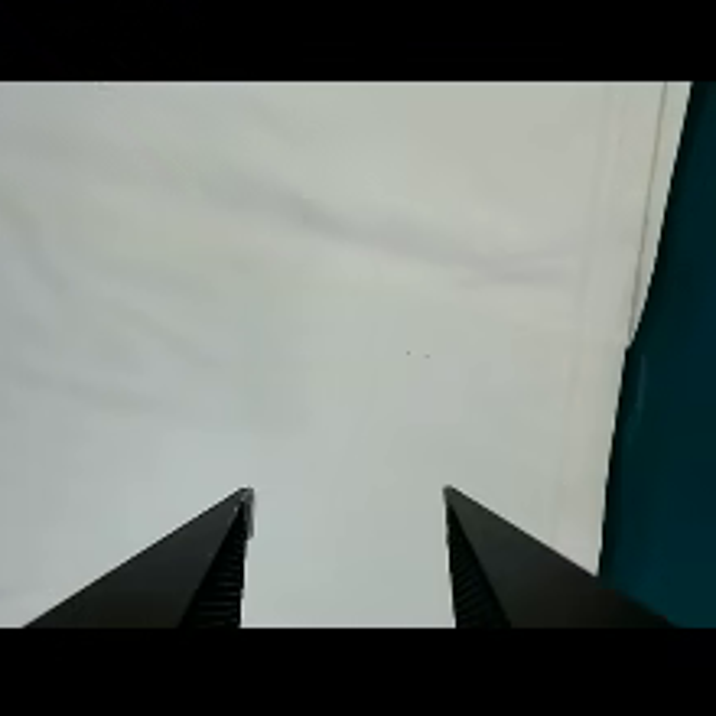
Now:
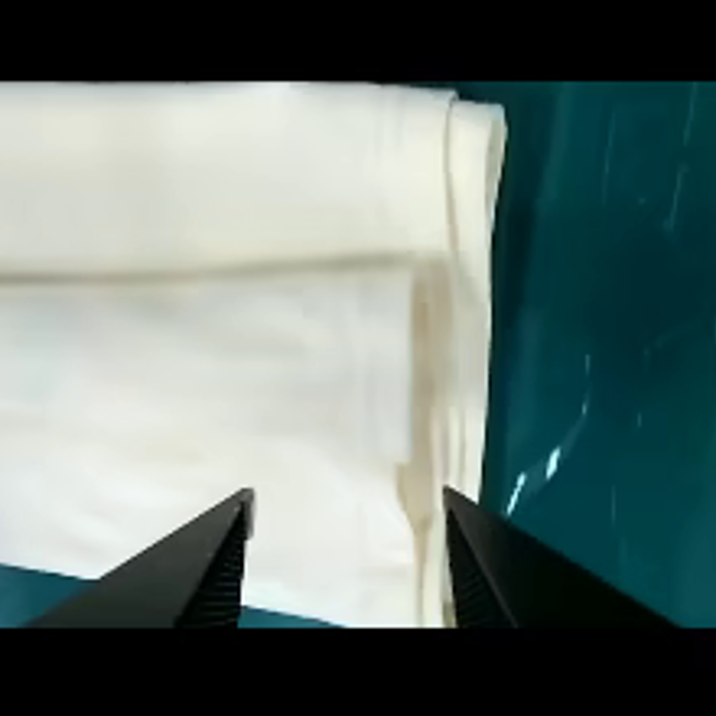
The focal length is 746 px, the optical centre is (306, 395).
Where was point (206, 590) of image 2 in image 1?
on the gripper
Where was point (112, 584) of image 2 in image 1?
on the gripper
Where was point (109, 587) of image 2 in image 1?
on the gripper
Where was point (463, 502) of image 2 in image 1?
on the gripper
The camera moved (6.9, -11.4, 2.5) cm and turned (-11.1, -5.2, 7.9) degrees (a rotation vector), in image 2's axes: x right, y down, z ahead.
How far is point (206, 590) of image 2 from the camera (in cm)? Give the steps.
In image 1: it moves with the camera, so can't triangulate
Estimated depth ≈ 13.3 cm
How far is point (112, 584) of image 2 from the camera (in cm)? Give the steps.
In image 1: it moves with the camera, so can't triangulate
Estimated depth ≈ 11.9 cm
